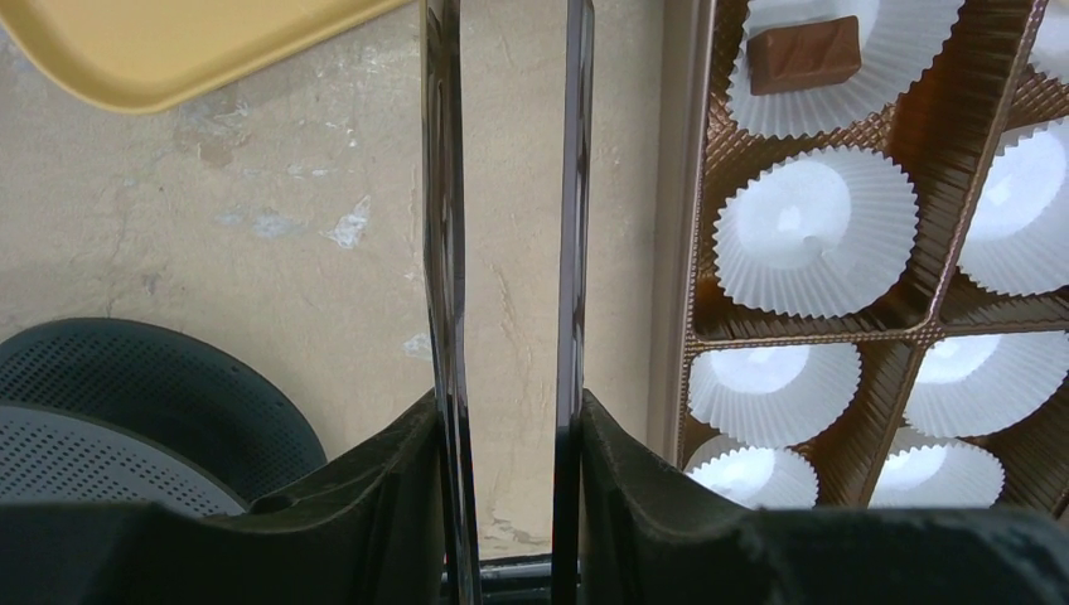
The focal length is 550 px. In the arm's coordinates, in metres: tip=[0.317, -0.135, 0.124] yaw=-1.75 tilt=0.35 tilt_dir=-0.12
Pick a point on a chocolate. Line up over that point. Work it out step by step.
Chocolate: at (803, 57)
Going straight down, the gripper lands at: (530, 238)
Error right in the image ≈ 0.097 m
Error up in the image ≈ 0.080 m
Image right, in the arm's axes = (cos(yaw), sin(yaw)) = (cos(-1.75), sin(-1.75)) = (-0.178, -0.984)
Image up, in the arm's axes = (-sin(yaw), cos(yaw)) = (0.984, -0.178)
Move = error right · image right + error up · image up = 0.097 · (-0.178, -0.984) + 0.080 · (0.984, -0.178) = (0.061, -0.110) m
New position = tip + move = (0.317, -0.135) + (0.061, -0.110) = (0.378, -0.245) m
Length of the move = √(0.061² + (-0.110)²) = 0.126 m
Already lined up (within 0.02 m)? 0.126 ≥ 0.02, so no
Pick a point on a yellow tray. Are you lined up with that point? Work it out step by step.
Yellow tray: at (135, 53)
Going straight down, the gripper lands at: (530, 238)
Error right in the image ≈ -0.143 m
Error up in the image ≈ 0.079 m
Image right, in the arm's axes = (cos(yaw), sin(yaw)) = (cos(-1.75), sin(-1.75)) = (-0.178, -0.984)
Image up, in the arm's axes = (-sin(yaw), cos(yaw)) = (0.984, -0.178)
Move = error right · image right + error up · image up = -0.143 · (-0.178, -0.984) + 0.079 · (0.984, -0.178) = (0.103, 0.127) m
New position = tip + move = (0.317, -0.135) + (0.103, 0.127) = (0.420, -0.008) m
Length of the move = √(0.103² + 0.127²) = 0.164 m
Lined up (within 0.02 m)? 0.164 ≥ 0.02, so no
